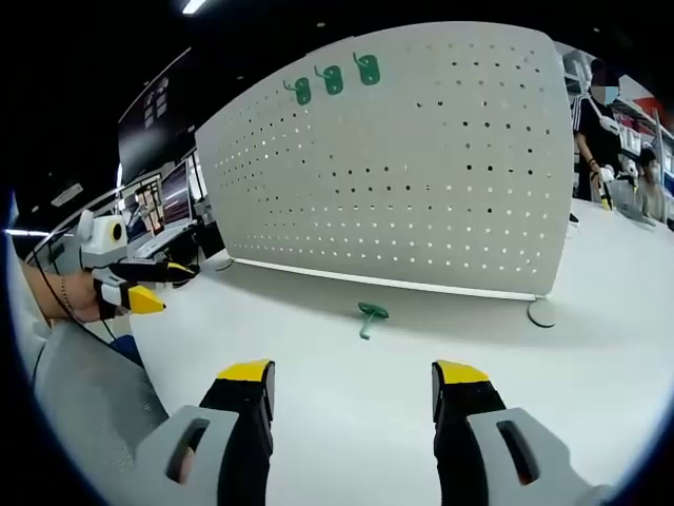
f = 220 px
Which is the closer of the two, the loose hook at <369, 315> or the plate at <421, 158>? plate
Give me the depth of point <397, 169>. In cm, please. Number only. 25.7
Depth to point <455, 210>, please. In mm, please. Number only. 248
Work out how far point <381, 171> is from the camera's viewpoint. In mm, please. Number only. 268
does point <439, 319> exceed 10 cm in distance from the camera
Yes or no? yes
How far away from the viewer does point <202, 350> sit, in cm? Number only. 26.9
